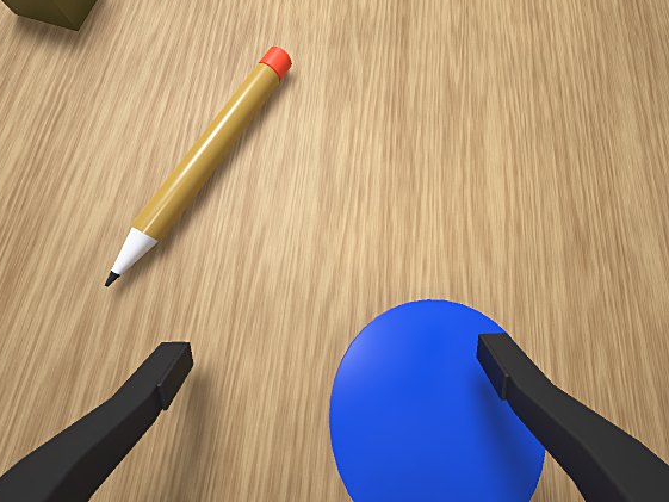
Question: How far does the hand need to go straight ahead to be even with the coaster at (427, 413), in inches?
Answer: 0.2 inches more.

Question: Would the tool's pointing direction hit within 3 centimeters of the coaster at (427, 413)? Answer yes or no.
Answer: No

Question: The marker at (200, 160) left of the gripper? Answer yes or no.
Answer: Yes

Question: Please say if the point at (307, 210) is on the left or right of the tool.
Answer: The answer is left.

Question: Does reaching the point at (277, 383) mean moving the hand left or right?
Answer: Left, no doubt.

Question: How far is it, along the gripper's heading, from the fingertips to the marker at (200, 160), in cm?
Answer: 4.7 centimeters.

